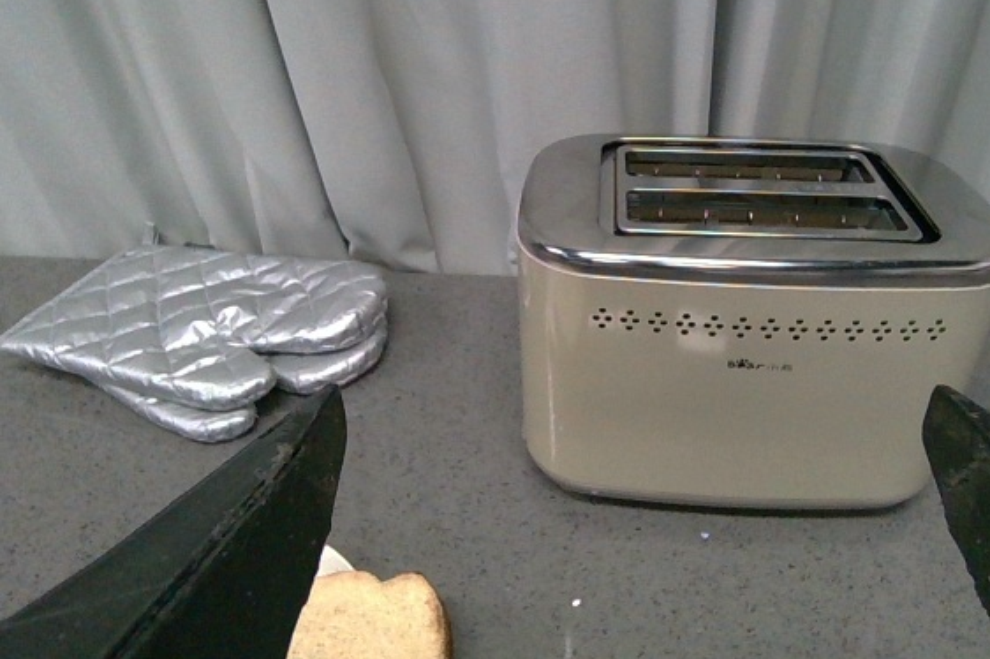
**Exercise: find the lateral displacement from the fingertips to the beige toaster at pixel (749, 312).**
8 cm to the right

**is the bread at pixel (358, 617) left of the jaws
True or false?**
true

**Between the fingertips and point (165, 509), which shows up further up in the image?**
the fingertips

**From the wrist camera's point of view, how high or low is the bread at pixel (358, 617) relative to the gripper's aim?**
25 cm down

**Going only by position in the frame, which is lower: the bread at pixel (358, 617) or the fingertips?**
the bread at pixel (358, 617)

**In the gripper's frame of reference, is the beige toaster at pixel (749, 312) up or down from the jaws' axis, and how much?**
12 cm down

